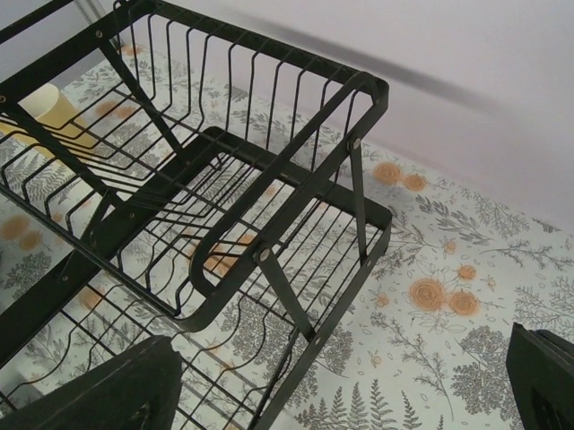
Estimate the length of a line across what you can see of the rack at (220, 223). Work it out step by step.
Real span ≈ 30.8 cm
Edges: (30, 214), (389, 214)
Span in pixels = 389 − 30 = 359 px
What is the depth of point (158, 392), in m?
0.086
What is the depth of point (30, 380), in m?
0.422
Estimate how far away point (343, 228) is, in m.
0.493
